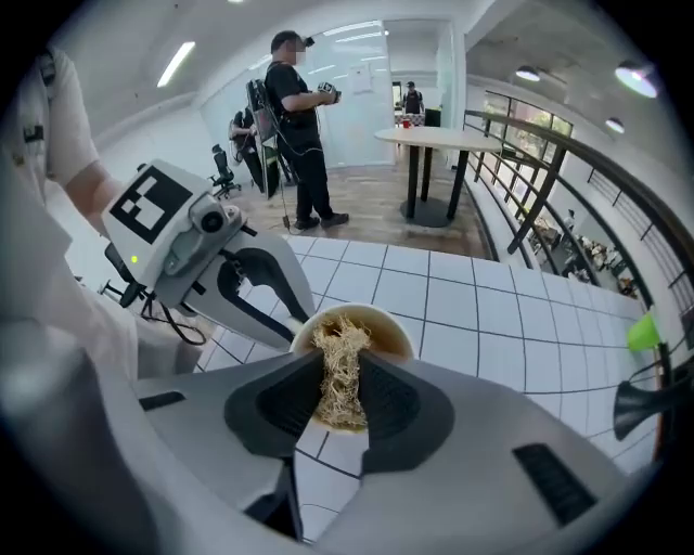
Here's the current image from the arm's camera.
Q1. Compute the depth of point (482, 194) in camera coordinates.
A. 0.400 m
B. 0.760 m
C. 1.441 m
A1. C

Q2. Say the depth of point (476, 165).
A. 1.695 m
B. 1.148 m
A2. A

Q3. Range to point (388, 247)?
A. 0.271 m
B. 0.059 m
C. 0.027 m
D. 0.126 m
A3. A

Q4. How far away from the viewer does point (468, 328) sit?
A. 0.082 m
B. 0.166 m
A4. B

Q5. Along the viewing direction, how far away is point (489, 230)?
A. 1.120 m
B. 0.256 m
C. 0.418 m
D. 0.685 m
A5. A

Q6. Range to point (233, 289)?
A. 0.036 m
B. 0.070 m
C. 0.135 m
A6. C

